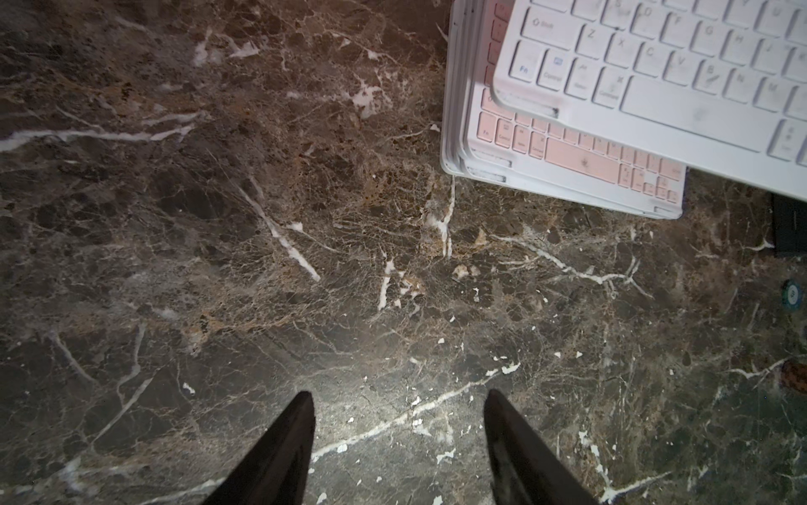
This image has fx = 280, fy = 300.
**I need to point straight at the pink keyboard near (580, 161). How much left/right, how much up/down? Round it. Say it as you would aloud.**
right sixteen centimetres, then up four centimetres

**how far forward must the claw go to be level with the pink keyboard near (580, 161)
Round it. Say it as you would aloud.**
eighteen centimetres

